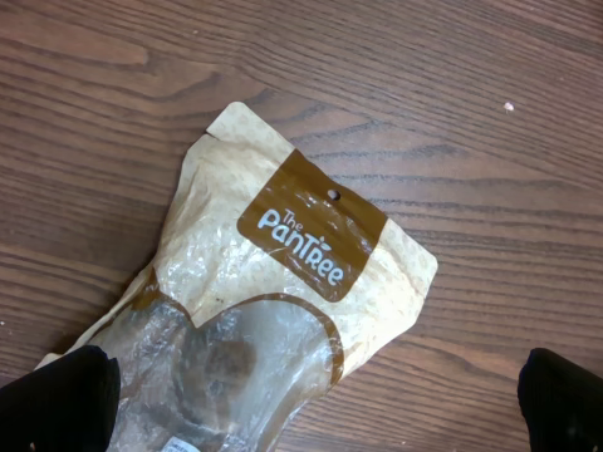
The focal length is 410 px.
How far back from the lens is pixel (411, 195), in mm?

247 millimetres.

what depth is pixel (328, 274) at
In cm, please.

21.3 centimetres.

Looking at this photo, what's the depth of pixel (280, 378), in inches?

8.4 inches.

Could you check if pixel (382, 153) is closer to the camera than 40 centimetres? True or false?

True.

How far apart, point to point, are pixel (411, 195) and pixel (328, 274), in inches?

3.0 inches.

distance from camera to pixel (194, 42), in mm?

227 millimetres.

